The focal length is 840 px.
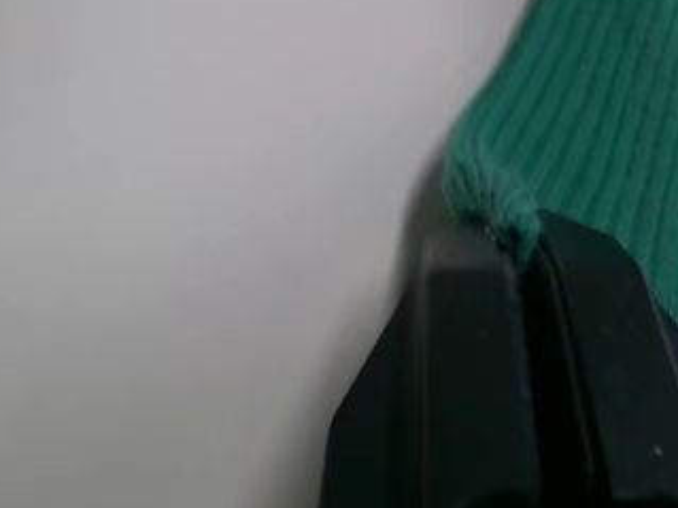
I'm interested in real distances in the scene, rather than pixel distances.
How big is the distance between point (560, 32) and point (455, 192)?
0.109ft

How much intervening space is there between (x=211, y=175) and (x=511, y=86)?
0.045 metres

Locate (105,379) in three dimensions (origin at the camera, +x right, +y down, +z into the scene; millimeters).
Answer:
(-26, 14, 101)

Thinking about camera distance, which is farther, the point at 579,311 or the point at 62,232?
the point at 62,232

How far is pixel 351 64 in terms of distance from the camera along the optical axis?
0.123 metres

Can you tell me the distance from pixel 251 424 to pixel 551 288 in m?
0.047

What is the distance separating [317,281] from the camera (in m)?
0.112

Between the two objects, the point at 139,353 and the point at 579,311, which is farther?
the point at 139,353

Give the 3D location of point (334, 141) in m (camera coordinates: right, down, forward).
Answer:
(0.000, -0.016, 0.118)

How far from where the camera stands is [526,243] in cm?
8.5

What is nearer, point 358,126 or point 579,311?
point 579,311

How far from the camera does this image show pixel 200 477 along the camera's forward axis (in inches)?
4.01

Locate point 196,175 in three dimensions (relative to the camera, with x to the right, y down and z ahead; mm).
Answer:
(-18, -10, 110)

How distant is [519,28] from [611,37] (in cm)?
1.5

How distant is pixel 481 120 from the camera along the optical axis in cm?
11.7

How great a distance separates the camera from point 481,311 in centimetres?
6.9

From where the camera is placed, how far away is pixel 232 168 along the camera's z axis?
11.2cm

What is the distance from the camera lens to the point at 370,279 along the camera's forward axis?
0.114 meters

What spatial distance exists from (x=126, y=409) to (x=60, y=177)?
1.13 inches

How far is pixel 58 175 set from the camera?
4.11 inches
